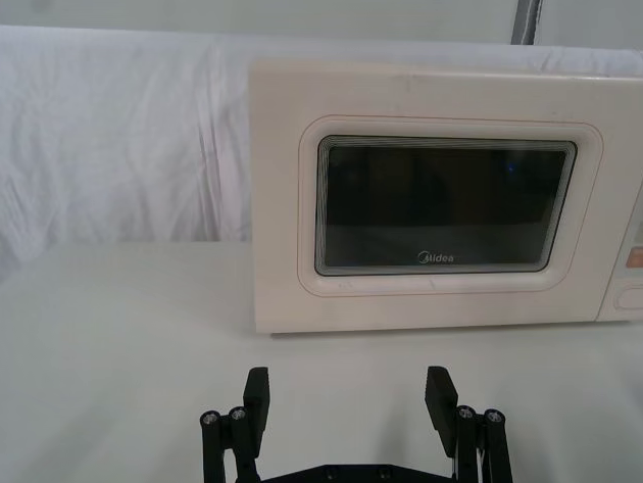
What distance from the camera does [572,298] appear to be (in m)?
0.402

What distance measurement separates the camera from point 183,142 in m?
0.635

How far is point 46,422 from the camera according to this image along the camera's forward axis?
0.305 metres

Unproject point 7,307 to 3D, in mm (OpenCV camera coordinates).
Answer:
(-342, 72, 439)

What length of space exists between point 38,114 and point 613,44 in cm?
109.8

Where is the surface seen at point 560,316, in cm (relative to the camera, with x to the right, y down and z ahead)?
(24.5, 7.6, 40.9)

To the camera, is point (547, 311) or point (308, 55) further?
point (308, 55)

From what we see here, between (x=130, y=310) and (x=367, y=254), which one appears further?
(x=130, y=310)

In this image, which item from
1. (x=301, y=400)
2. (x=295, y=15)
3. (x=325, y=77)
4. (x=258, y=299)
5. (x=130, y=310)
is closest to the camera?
(x=325, y=77)

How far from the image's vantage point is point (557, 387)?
0.344 metres

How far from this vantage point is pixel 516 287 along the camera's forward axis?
0.390m

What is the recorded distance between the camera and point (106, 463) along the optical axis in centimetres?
27.5

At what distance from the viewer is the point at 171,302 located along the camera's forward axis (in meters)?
0.460

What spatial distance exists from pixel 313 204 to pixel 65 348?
0.276 m

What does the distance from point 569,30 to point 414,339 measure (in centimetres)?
82.0

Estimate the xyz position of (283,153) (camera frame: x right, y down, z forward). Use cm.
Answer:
(-3.0, -6.8, 31.3)

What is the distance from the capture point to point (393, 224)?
1.168 ft

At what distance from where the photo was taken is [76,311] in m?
0.438

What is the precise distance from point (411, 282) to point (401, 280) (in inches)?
0.40

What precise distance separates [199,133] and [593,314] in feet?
1.888

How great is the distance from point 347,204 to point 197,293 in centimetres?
23.6

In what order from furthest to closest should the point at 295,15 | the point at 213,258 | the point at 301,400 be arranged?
1. the point at 295,15
2. the point at 213,258
3. the point at 301,400

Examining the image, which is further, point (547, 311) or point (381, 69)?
point (547, 311)
